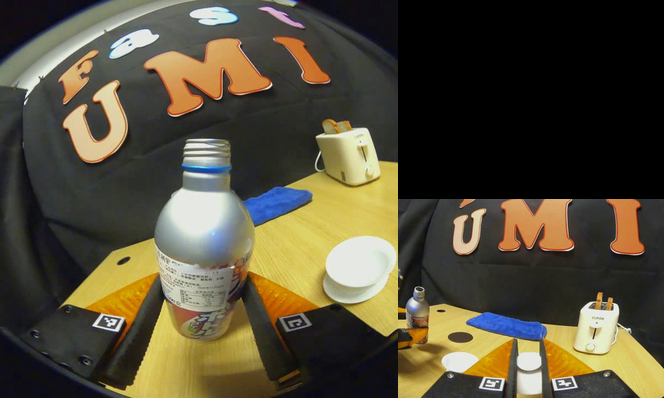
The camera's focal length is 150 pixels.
Q: how far away is the cup at (459, 361) from the camera in this shot
Answer in a sentence.
A: It's roughly 25.8 centimeters from the lens.
Q: how far away is the held bottle at (416, 315) from the camera in this shot
Answer in a sentence.
A: It's roughly 24.5 centimeters from the lens.
Q: how far away is the small round white teacup lid at (529, 361) from the camera in this shot
Answer in a sentence.
A: It's roughly 11.8 centimeters from the lens.
Q: how far away is pixel (625, 323) from the camera in this shot
Answer in a sentence.
A: It's roughly 51.6 centimeters from the lens.
Q: how far away is pixel (632, 216) from the camera in this shot
Answer in a sentence.
A: It's roughly 36.0 centimeters from the lens.
